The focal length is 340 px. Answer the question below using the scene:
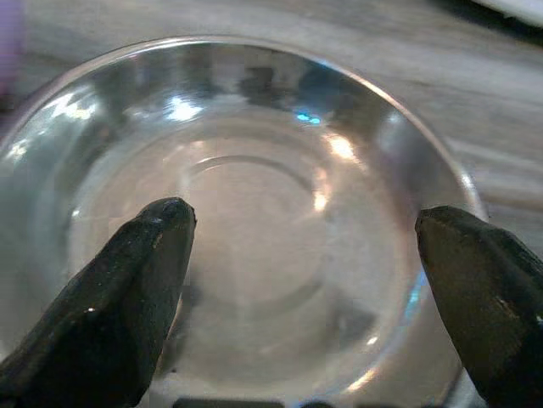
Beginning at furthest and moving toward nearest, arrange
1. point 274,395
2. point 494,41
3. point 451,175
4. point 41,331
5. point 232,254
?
point 494,41 → point 451,175 → point 232,254 → point 274,395 → point 41,331

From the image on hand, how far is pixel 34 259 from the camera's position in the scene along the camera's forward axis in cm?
11.4

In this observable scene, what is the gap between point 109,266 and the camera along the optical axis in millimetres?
65

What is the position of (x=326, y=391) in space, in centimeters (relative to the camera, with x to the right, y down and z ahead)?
(1.9, 6.5, 11.4)

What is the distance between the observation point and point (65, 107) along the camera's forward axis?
5.10 inches

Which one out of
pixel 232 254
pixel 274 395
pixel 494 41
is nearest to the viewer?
pixel 274 395

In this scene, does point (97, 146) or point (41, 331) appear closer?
point (41, 331)

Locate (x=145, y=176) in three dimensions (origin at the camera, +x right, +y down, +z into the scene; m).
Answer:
(-0.052, -0.009, 0.142)

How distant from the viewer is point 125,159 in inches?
5.57

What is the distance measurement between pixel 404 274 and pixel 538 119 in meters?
0.178

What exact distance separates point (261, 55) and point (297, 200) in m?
0.070

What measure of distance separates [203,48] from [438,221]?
0.380ft

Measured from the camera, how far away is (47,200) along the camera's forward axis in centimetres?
12.3

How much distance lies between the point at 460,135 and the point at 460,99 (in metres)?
0.041

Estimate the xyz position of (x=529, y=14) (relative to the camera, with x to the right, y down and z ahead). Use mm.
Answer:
(194, -137, 255)

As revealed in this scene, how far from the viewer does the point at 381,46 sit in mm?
243

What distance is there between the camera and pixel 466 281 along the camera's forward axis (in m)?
0.077

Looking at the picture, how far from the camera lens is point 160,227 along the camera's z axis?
0.078 m

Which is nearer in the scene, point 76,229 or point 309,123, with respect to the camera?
point 76,229

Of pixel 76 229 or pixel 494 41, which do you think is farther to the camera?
pixel 494 41

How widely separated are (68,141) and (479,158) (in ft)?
0.672

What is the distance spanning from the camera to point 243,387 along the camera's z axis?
0.110m

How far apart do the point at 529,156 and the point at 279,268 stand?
0.176 metres
